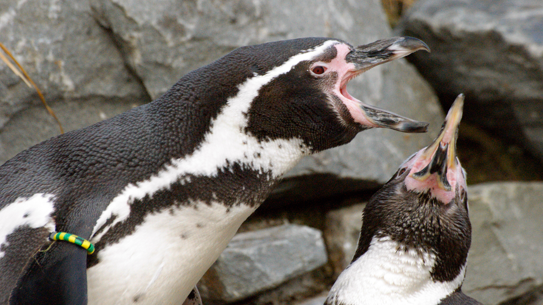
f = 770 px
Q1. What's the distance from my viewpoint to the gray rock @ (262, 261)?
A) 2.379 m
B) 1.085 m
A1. B) 1.085 m

